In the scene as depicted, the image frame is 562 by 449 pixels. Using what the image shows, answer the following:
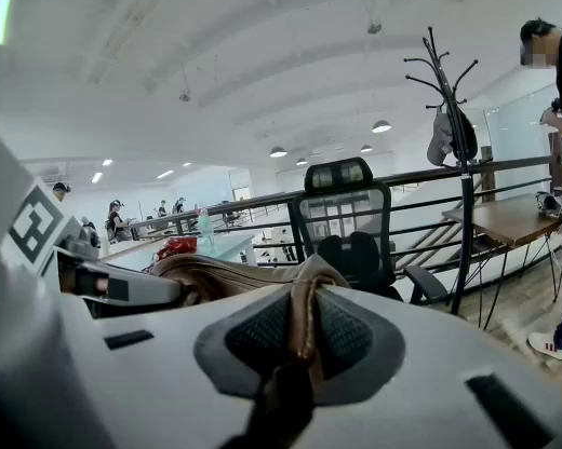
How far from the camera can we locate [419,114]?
8.717 feet

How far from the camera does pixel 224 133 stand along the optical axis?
4.427 meters

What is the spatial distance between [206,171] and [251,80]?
4005mm

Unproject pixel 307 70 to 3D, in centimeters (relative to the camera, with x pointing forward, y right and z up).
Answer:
(256.8, 47.7, 328.2)

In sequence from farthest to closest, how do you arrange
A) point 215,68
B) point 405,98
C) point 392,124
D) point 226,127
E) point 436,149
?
point 226,127 → point 392,124 → point 405,98 → point 215,68 → point 436,149

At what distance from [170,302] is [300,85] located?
4406 mm

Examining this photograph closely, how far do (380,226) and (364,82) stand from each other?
13.349ft

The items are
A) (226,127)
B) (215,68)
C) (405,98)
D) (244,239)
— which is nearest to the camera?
(244,239)

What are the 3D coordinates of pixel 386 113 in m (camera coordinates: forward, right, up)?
(3.231, 2.797, 2.965)

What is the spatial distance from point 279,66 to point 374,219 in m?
3.717

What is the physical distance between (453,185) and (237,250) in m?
2.612

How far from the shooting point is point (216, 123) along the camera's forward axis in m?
4.084

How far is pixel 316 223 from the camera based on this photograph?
837 millimetres

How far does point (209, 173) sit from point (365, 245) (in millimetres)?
6536

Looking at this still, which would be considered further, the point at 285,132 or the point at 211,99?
the point at 285,132

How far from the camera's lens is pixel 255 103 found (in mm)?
3498

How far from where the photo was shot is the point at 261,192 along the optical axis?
6.106 m

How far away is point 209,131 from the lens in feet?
13.582

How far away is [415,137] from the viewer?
322.1cm

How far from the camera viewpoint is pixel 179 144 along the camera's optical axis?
3.999 meters

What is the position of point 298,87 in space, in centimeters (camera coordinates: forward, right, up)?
(306.0, 34.2, 321.7)

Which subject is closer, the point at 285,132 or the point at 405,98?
the point at 405,98

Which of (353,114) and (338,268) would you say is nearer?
(338,268)
